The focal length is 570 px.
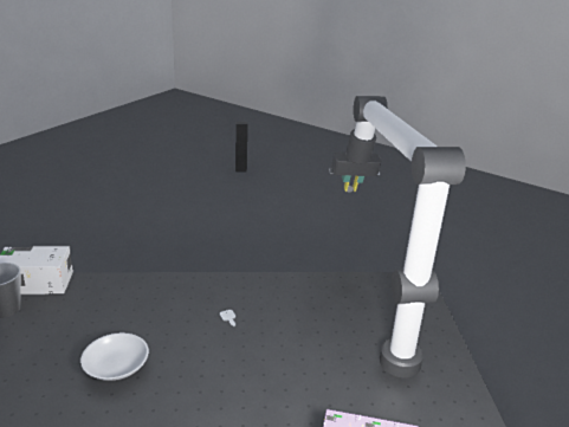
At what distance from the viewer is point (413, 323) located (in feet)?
3.342

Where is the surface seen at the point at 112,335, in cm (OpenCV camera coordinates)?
(-32.0, 22.7, 109.7)

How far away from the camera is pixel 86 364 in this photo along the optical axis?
104.1 cm

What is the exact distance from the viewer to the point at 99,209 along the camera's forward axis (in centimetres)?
276.6

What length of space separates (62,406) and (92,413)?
0.056 meters

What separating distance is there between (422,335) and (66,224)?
1.954 meters

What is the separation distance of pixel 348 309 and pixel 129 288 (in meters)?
0.476

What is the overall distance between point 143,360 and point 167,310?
0.165 meters

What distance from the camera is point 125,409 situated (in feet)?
3.212

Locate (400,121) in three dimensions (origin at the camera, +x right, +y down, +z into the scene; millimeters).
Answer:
(222, -177, 1081)

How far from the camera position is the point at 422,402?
3.332 ft

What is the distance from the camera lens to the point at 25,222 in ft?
8.641

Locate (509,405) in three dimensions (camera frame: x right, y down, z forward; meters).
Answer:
(0.713, 0.607, 1.817)

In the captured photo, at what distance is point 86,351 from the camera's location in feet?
3.476

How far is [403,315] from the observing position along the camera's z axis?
1.016 meters

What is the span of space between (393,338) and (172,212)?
1886mm

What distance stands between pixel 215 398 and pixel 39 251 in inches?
20.75

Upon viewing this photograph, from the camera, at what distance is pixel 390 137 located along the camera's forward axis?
106.2 cm
